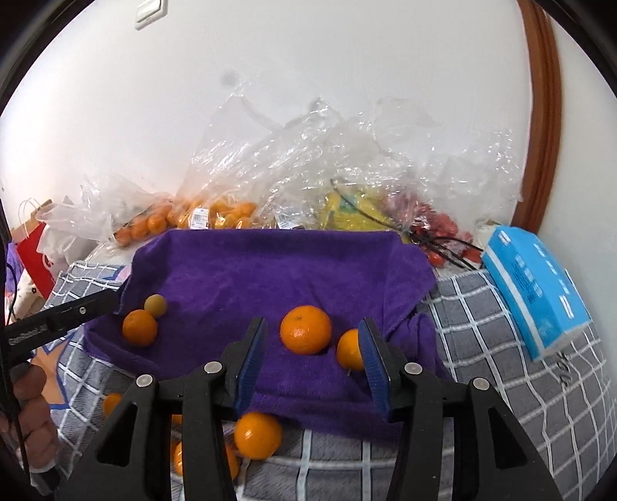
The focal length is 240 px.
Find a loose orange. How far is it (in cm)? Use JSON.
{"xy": [257, 436], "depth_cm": 11.8}
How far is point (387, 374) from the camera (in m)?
0.073
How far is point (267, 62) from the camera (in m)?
0.285
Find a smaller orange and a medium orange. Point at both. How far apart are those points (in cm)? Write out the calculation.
Smaller orange: at (350, 350), depth: about 16.8 cm
Medium orange: at (305, 330), depth: about 18.0 cm
Offset across the image: about 3.6 cm
Depth offset = 18.0 - 16.8 = 1.2 cm
Straight-line distance = sqrt(offset across the image^2 + depth offset^2) = sqrt(3.6^2 + 1.2^2) = 3.8 cm
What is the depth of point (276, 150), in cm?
33.4
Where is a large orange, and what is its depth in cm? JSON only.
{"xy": [140, 328], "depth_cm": 17.9}
